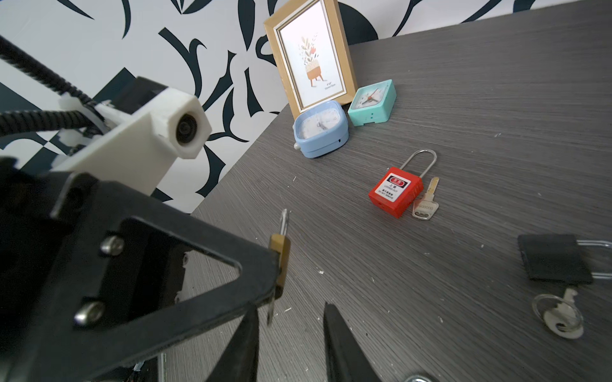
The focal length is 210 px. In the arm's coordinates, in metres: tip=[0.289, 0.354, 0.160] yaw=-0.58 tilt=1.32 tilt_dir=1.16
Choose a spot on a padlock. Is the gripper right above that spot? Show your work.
Padlock: at (280, 258)
Going straight down, the gripper lands at: (290, 315)
Error right in the image ≈ 0.005 m (as if seen from straight overhead; perspective puts the point's pixel left of the landing spot)
Error up in the image ≈ 0.015 m
Image right, in the arm's axes = (cos(yaw), sin(yaw)) = (cos(-0.58), sin(-0.58)) = (0.836, -0.548)
Image up, in the arm's axes = (-sin(yaw), cos(yaw)) = (0.548, 0.836)
Move = error right × image right + error up × image up = 0.005 × (0.836, -0.548) + 0.015 × (0.548, 0.836) = (0.012, 0.010) m
Goal = tip + move = (0.289, 0.354) + (0.012, 0.010) = (0.301, 0.364) m
Distance to move = √(0.012² + 0.010²) = 0.016 m
Lined up (within 0.02 m)? 0.016 < 0.02, so yes
